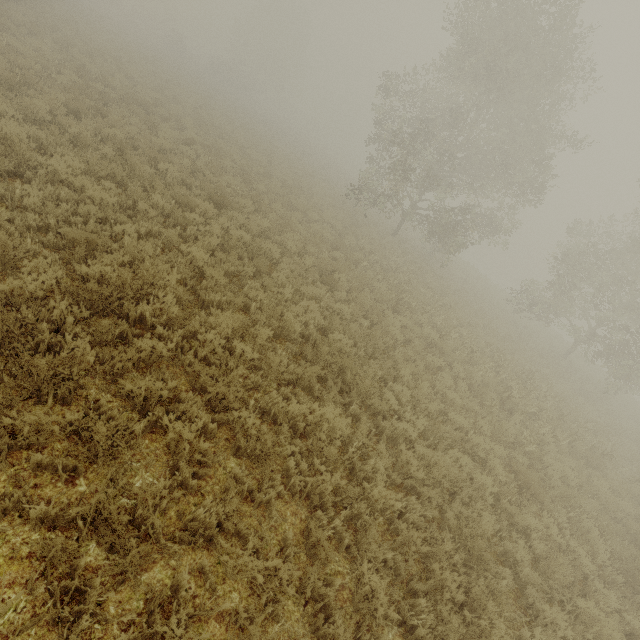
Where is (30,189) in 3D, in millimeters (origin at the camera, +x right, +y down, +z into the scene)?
(-5396, -2433, 5965)

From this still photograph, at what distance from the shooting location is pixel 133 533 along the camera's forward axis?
3.04 meters

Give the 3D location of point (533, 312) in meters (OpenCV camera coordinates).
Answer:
(14.42, -0.51, 21.61)

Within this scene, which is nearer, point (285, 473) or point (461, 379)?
point (285, 473)

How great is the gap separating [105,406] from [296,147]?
34856 mm

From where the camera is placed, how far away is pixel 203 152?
14.5 meters

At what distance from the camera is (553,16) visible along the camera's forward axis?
14492 mm

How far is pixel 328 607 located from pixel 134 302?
5.07m

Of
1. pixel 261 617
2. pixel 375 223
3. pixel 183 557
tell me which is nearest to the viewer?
pixel 261 617

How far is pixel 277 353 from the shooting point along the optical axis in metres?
6.82

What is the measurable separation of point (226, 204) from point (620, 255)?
21614 millimetres

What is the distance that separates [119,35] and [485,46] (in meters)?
29.1

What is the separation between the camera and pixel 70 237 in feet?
17.8

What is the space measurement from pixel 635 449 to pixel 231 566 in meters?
18.6

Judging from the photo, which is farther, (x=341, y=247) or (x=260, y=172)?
(x=260, y=172)

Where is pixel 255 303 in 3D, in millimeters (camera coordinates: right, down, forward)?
(-1463, -374, 7258)

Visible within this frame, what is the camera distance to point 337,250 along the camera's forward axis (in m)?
14.2

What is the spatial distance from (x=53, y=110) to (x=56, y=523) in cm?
1123

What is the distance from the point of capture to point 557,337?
97.1ft

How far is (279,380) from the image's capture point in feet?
20.6

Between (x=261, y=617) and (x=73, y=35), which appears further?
(x=73, y=35)

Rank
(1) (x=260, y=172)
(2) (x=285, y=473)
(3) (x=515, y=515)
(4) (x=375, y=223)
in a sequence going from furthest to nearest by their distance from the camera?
(4) (x=375, y=223) → (1) (x=260, y=172) → (3) (x=515, y=515) → (2) (x=285, y=473)

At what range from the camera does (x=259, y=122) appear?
32250 mm
